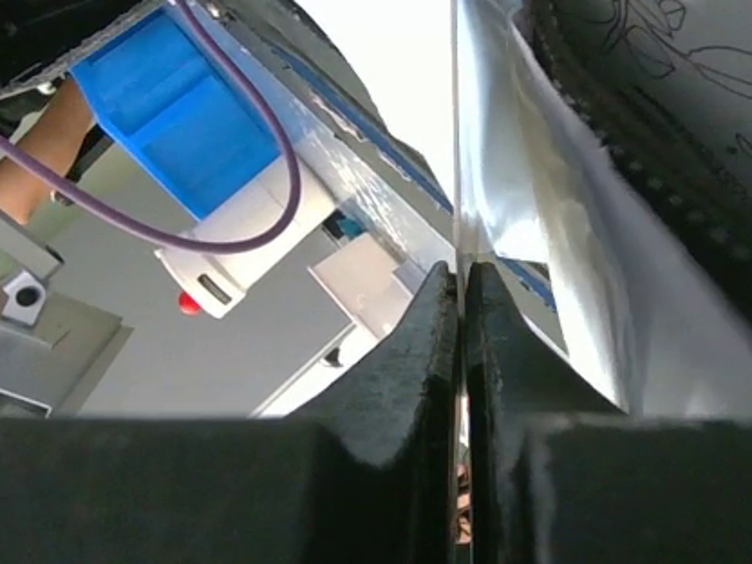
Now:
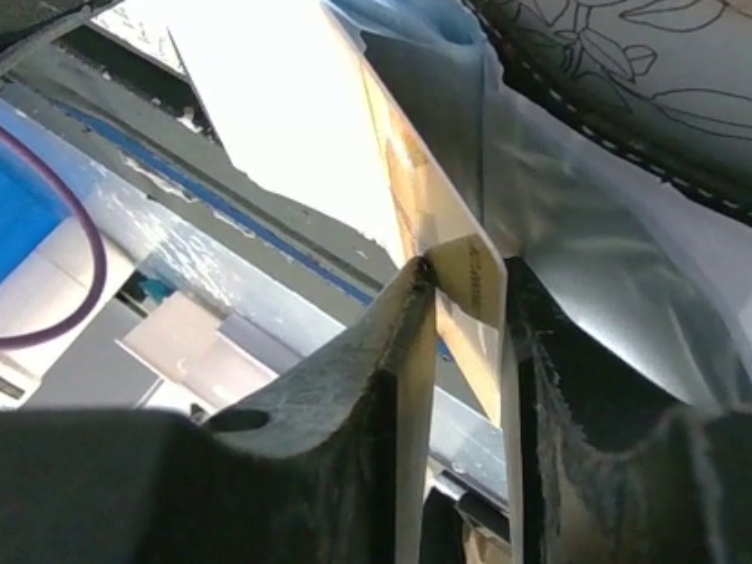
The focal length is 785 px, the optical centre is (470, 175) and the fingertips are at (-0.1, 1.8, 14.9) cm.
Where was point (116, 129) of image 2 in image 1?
[308, 68]
